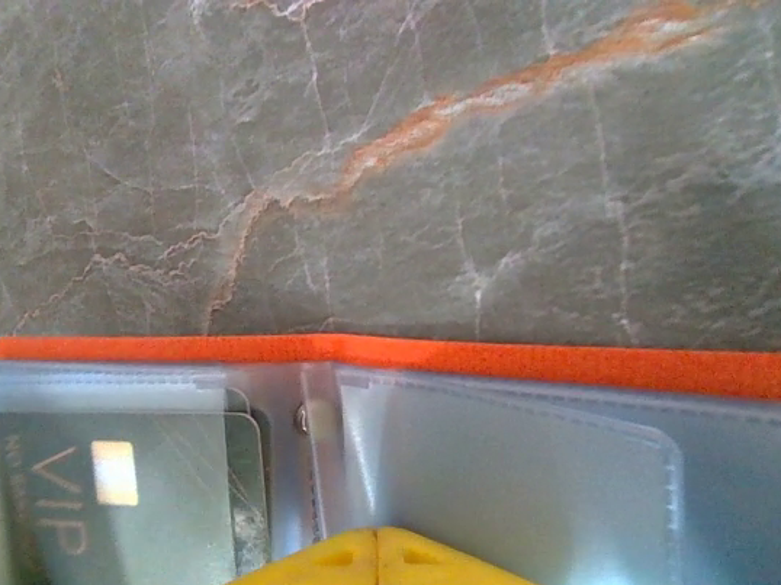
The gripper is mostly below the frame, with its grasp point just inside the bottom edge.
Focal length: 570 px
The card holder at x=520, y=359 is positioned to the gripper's right.
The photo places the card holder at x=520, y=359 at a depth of 81 millimeters.
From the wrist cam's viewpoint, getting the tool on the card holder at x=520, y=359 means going up.
